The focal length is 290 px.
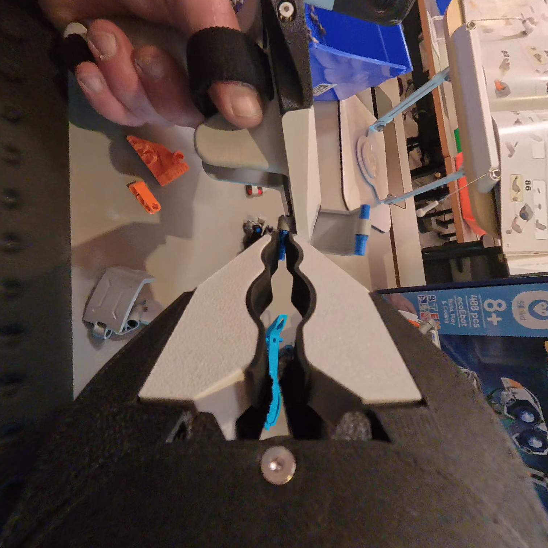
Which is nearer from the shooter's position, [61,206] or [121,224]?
[61,206]

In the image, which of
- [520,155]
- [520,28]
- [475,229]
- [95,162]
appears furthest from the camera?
[475,229]

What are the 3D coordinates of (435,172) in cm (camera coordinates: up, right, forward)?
(68.2, 107.4, 189.2)

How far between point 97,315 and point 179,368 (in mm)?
129

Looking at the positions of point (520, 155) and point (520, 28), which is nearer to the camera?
point (520, 155)

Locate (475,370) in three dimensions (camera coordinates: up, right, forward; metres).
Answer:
(-0.119, 0.251, 0.363)

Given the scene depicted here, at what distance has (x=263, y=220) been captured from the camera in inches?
10.61

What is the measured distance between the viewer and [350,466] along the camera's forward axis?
0.050 m

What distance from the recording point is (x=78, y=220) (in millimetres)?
177

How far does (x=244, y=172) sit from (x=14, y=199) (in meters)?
0.112

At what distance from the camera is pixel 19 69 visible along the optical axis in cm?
14.8

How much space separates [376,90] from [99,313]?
64.0cm

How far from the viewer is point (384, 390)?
6.6 centimetres

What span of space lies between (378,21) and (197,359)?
22.7cm

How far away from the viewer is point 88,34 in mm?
132

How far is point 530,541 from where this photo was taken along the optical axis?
0.045 metres

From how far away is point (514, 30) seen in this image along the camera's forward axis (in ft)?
1.178

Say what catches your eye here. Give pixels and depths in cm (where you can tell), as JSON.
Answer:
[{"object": "loose grey panel", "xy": [113, 303], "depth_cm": 17.3}, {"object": "blue box", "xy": [499, 330], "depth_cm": 34.4}, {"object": "blue bin", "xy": [348, 65]}, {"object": "small blue pin", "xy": [282, 247]}, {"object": "stand", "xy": [472, 104], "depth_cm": 34.2}]
